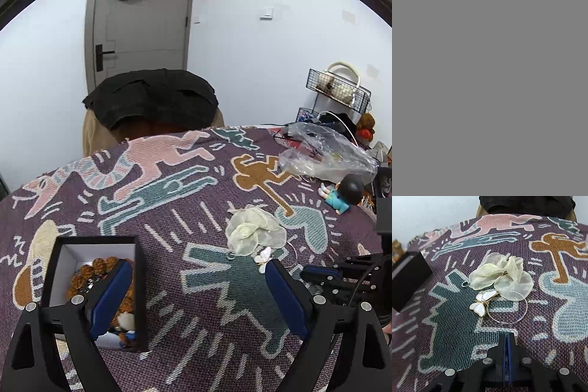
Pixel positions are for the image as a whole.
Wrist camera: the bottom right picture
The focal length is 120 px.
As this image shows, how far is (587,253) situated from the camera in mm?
187

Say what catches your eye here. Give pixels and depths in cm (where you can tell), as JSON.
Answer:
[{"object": "butterfly hoop", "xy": [503, 309]}, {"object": "fabric flower", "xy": [501, 275], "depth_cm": 17.2}]

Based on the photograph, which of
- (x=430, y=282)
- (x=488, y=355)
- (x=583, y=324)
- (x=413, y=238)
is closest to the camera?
(x=488, y=355)

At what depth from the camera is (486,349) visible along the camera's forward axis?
12.0 cm

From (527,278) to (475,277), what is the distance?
78mm

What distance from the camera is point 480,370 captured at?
6.7cm

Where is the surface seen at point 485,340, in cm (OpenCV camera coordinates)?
(-0.5, 5.1, 12.7)

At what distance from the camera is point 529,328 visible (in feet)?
0.408

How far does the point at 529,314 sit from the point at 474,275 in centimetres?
10.2

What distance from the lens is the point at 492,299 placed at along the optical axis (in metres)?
0.161

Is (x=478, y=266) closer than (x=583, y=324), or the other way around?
(x=583, y=324)

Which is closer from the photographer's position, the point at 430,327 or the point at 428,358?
the point at 428,358

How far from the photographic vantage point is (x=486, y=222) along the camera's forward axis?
35.5 centimetres

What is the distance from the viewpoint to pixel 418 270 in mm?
211

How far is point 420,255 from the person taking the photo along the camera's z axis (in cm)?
20.2

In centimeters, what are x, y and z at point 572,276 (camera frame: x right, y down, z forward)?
(12.8, -3.1, 15.6)

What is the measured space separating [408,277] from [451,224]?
173.8 centimetres

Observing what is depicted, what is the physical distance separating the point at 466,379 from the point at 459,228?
456 mm
